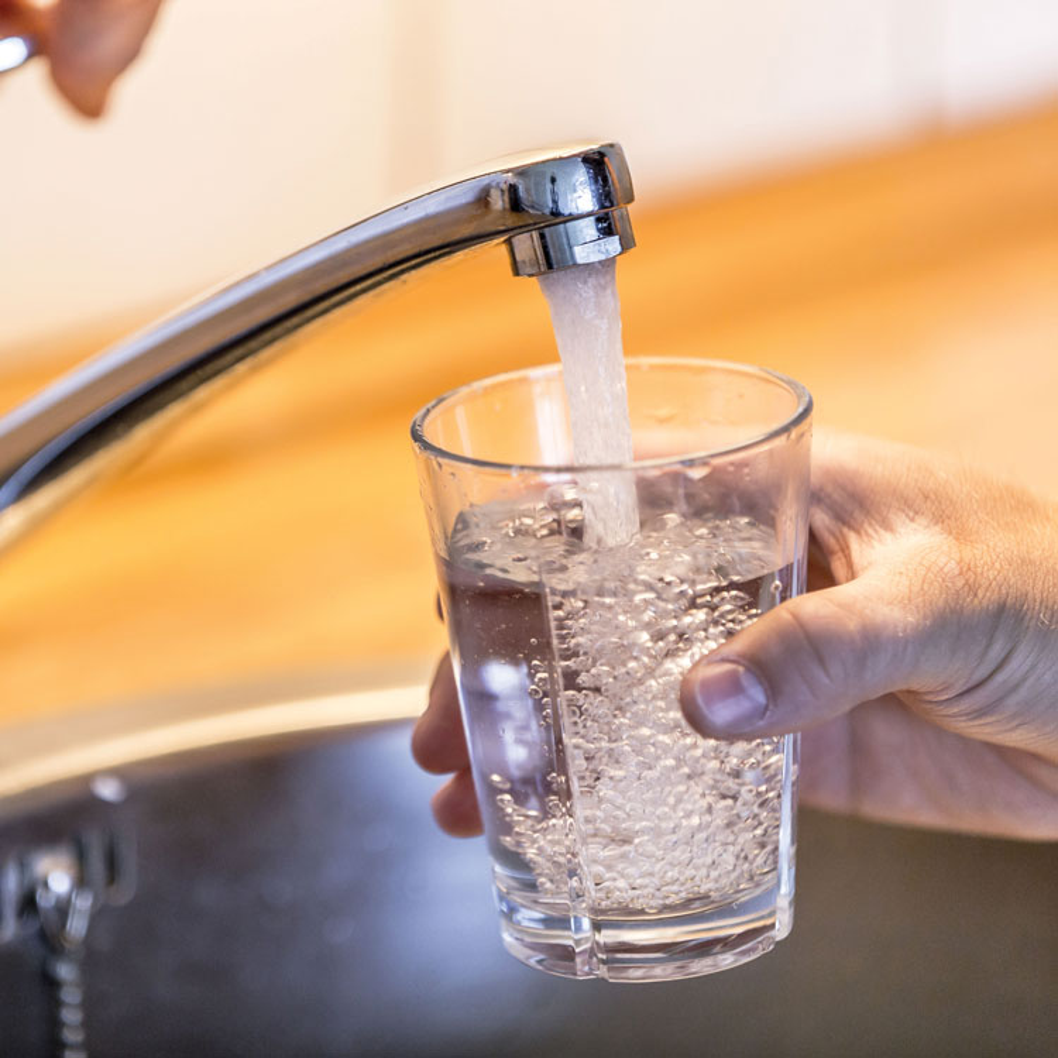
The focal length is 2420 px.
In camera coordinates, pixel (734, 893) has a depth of 49.0 centimeters.
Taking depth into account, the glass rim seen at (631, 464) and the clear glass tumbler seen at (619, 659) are 4.1 centimeters apart.
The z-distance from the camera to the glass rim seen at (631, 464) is 44.1 centimeters.
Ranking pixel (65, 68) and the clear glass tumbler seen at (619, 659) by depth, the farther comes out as pixel (65, 68).
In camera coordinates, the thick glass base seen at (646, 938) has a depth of 48.8 centimeters.
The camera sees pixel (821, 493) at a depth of 56.6 centimeters.
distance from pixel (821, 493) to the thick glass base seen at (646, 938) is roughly 12.8 centimeters
